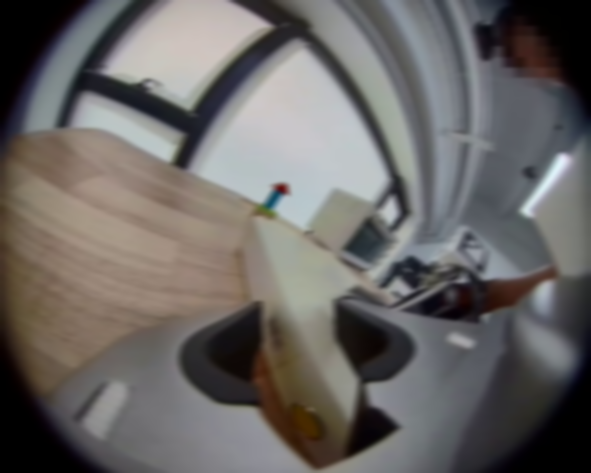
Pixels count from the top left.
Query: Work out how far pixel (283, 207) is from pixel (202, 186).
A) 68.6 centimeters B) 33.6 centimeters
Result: A
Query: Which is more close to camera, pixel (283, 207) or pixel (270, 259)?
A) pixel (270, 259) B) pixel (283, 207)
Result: A
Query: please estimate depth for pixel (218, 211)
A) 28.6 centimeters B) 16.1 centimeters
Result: A
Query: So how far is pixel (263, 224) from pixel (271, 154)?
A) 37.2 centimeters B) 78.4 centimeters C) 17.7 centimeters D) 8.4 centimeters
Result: B
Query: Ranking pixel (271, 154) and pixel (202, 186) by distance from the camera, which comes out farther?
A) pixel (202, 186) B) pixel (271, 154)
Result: B
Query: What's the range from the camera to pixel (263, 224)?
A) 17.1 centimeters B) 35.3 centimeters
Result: A
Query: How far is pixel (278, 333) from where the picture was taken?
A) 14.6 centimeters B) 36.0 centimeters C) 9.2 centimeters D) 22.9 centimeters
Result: C
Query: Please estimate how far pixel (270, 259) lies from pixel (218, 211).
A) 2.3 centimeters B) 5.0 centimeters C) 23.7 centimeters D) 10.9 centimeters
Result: C
